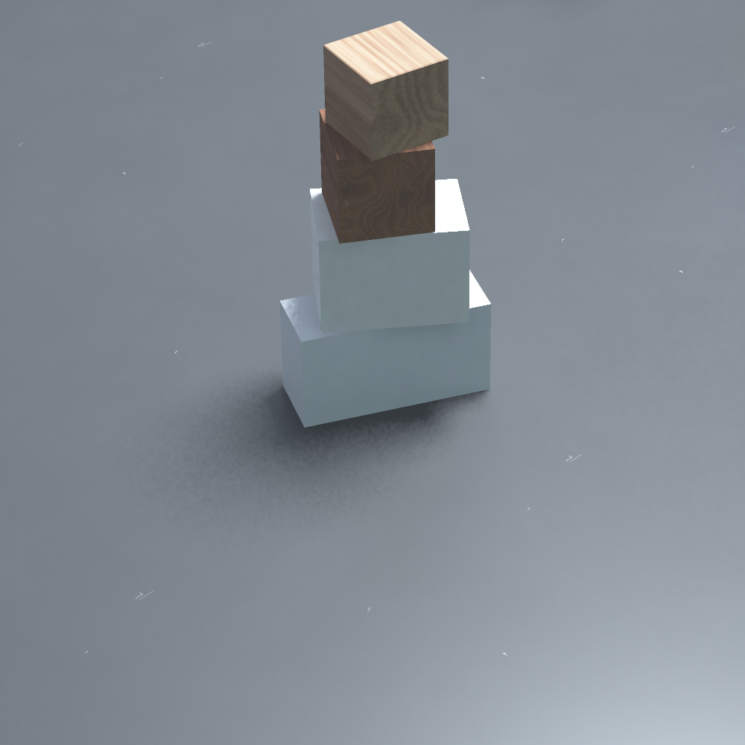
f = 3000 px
Q1. what is distance of the cube at (376, 189) to the camera
Answer in feet. Digits only.
A1. 4.3

Q2. What is the depth value of the block at (392, 271) (feet)? Digits only.
A2. 4.4

Q3. For this image, determine the depth of the spot at (320, 327). Answer in feet. Digits only.
A3. 4.4

Q4. What depth would a depth sensor at the camera report for the spot at (334, 105) (feet)? Digits only.
A4. 4.3

Q5. Which one is more distant from the lens: the spot at (677, 680) or the spot at (78, 188)?
A5. spot at (78, 188)

